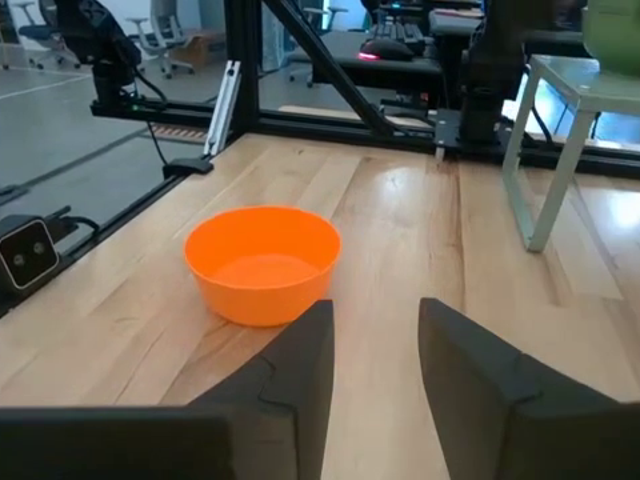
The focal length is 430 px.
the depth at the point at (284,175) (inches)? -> 21.9
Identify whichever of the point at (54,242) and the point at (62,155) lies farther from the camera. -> point at (62,155)
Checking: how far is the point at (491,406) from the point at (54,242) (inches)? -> 15.1
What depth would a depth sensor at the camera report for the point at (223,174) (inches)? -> 21.8
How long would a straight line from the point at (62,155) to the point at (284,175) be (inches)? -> 99.3
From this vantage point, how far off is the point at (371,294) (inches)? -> 14.0
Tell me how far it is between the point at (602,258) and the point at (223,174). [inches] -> 17.1
